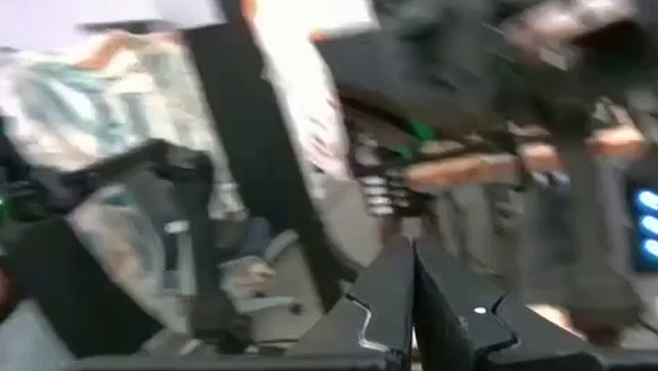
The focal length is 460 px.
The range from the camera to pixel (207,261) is 0.7 m.
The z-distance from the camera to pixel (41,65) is 2.5 m.
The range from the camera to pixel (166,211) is 2.5 m.
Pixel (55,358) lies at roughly 2.3 m from the camera.
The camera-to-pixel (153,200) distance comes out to 2.5 m.
